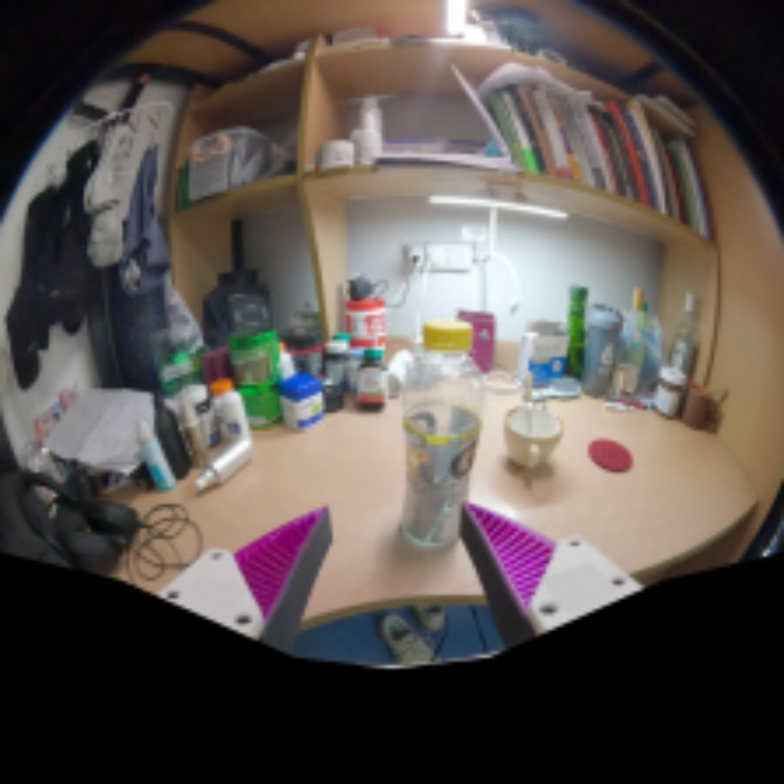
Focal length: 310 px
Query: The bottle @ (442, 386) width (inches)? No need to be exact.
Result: 2in.
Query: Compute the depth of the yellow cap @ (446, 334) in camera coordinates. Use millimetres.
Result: 231mm.
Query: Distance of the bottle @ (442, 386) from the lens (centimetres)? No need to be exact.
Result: 23cm.
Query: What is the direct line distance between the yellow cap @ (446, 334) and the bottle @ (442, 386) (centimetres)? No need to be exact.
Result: 4cm.
